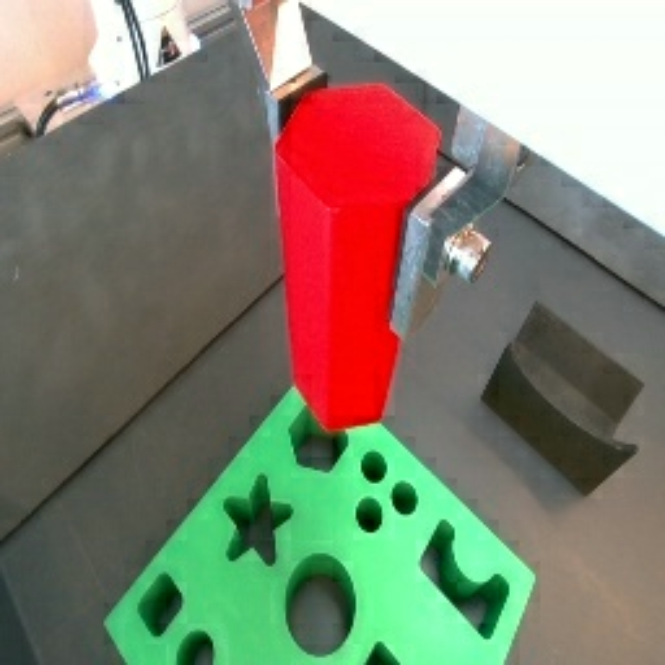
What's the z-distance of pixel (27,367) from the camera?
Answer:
I'd estimate 13.6 inches.
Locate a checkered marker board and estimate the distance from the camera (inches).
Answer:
This photo doesn't show any checkered marker board.
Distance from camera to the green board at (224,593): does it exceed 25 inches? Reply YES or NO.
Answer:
NO
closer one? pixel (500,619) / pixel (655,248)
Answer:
Pixel (500,619) is closest.
